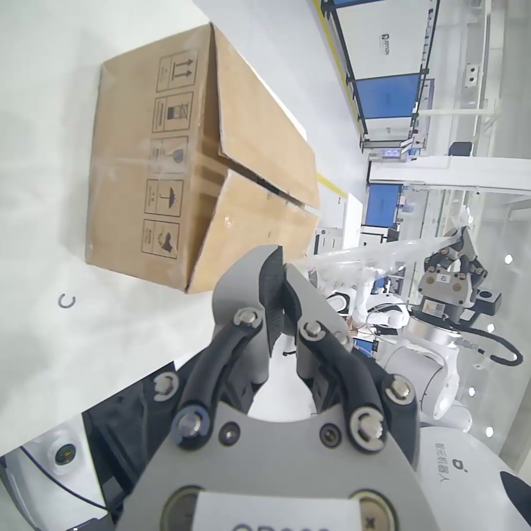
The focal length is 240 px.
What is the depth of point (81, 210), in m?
0.269
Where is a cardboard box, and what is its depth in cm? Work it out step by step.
Location: (202, 172)
Endpoints: (199, 291), (212, 26)
Apparent size = √((212 - 199)² + (291 - 26)²) = 265 px
True size ≈ 23.3 cm
Depth = focal length × true size / apparent size = 240 × 23.3 / 265 = 21.1 cm
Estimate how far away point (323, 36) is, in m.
2.495
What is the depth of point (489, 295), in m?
0.390
